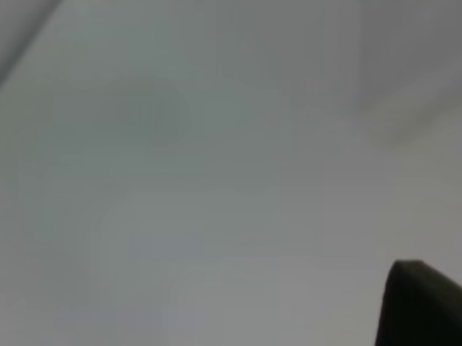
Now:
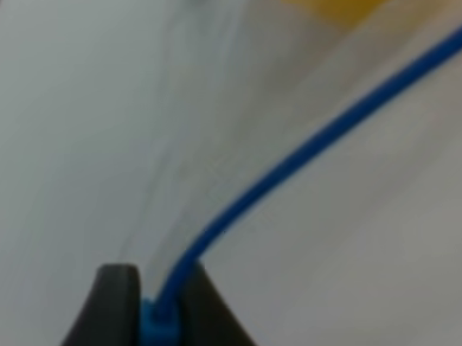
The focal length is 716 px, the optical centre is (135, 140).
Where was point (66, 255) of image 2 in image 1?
out of view
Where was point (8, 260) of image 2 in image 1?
out of view
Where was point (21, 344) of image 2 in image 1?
[258, 5]
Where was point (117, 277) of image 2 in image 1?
on the gripper
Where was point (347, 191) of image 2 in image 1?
out of view
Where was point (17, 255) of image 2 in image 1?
out of view
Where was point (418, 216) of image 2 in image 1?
out of view
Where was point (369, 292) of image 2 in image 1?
out of view
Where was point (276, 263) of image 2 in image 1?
out of view
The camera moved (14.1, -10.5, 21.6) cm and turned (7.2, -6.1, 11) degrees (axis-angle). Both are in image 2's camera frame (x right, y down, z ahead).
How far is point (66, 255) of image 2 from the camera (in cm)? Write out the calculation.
Same point in image 1: out of view, so can't triangulate
Estimated depth ≈ 21.1 cm
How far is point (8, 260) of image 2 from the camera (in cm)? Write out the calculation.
Same point in image 1: out of view, so can't triangulate
Estimated depth ≈ 23.1 cm
